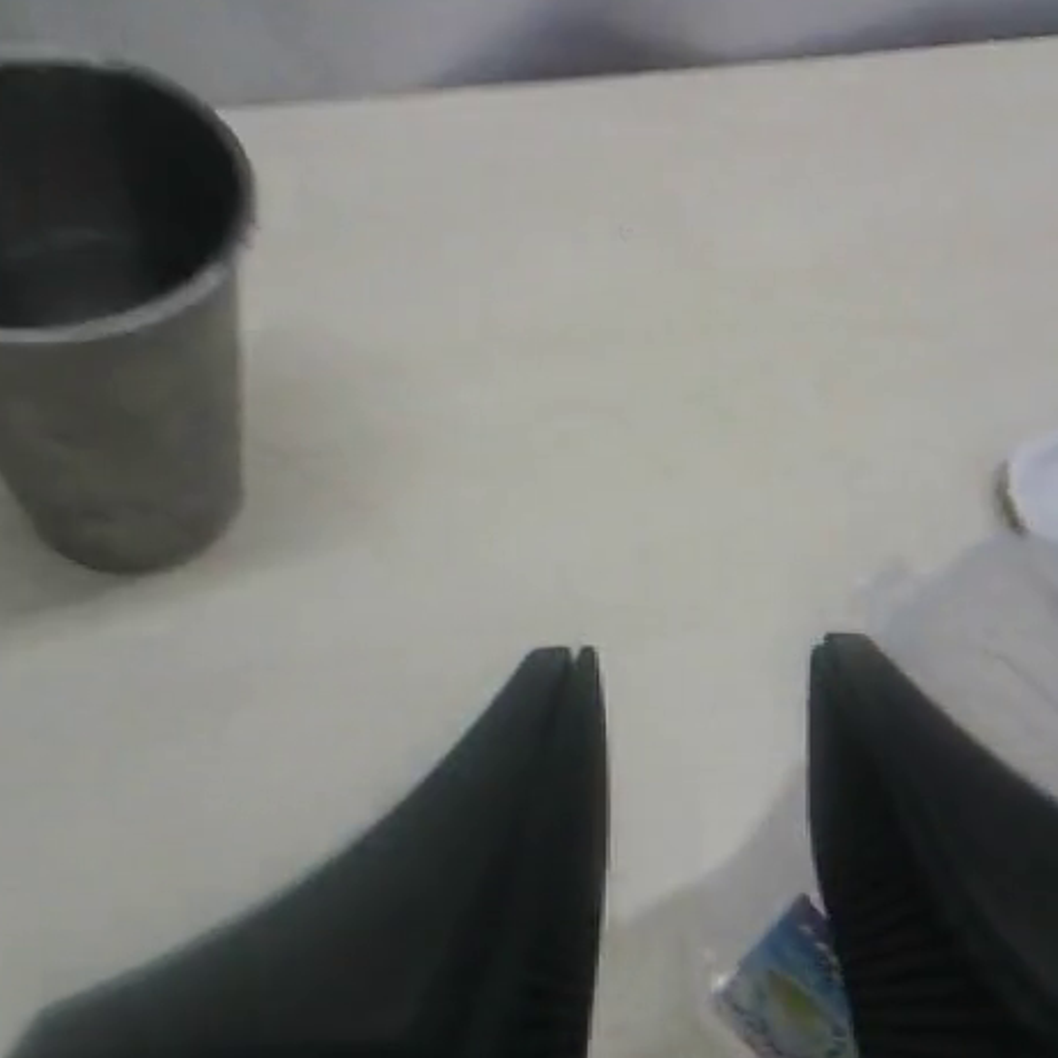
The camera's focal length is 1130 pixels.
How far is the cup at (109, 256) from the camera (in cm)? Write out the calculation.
Physical size ≈ 14.5 cm
Opposite edges: (109, 63), (109, 570)
Size in pixels = 570 − 63 = 507 px
Depth = focal length × physical size / size in pixels = 1130 × 14.5 / 507 = 32.3 cm
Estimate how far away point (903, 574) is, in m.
0.416
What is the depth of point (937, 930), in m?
0.067
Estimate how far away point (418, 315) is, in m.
0.437
